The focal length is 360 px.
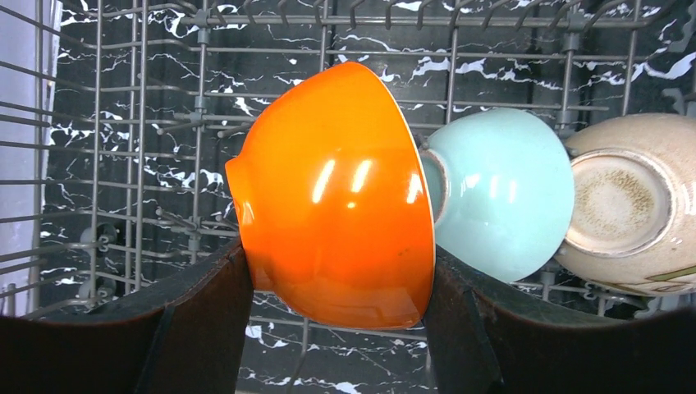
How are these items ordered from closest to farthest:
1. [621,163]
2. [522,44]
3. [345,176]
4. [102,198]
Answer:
[345,176] → [621,163] → [522,44] → [102,198]

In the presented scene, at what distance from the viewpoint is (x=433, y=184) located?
0.21 meters

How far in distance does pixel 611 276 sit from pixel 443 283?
0.15m

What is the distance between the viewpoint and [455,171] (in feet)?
0.67

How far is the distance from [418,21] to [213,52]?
0.660 ft

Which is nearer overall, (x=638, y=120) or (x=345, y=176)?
(x=345, y=176)

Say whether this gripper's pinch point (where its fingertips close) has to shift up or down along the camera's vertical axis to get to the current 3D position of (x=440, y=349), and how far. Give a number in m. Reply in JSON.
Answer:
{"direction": "down", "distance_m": 0.029}

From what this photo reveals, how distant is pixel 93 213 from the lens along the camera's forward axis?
0.33m

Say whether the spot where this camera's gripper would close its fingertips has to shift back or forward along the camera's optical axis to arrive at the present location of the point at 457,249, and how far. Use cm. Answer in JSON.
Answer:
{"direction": "forward", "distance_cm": 6.5}

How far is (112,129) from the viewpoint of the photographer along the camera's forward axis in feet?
1.21

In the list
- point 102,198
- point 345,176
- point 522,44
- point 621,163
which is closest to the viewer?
point 345,176

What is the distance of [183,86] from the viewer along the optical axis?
356mm

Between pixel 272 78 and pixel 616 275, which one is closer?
pixel 616 275

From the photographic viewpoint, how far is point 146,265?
36.8cm

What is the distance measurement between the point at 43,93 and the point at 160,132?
0.18 m

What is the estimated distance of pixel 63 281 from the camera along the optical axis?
38.0 cm

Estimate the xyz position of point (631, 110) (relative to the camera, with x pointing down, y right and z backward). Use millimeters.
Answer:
(-79, 254, -306)

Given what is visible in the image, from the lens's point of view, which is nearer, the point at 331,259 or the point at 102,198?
the point at 331,259

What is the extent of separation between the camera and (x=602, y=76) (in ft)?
1.01

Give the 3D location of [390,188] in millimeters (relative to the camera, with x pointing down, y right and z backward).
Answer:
(-4, 14, -104)

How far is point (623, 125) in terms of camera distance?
0.20 metres

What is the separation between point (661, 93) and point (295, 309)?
1.200 ft

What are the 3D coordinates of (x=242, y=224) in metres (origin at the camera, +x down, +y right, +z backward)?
(0.008, -0.033, -0.119)

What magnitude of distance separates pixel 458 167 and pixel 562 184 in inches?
2.24

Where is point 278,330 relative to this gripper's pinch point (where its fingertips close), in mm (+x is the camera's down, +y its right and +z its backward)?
(112, -60, -203)

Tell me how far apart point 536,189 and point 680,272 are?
0.263 feet

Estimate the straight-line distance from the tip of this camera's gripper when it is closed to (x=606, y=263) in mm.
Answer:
156
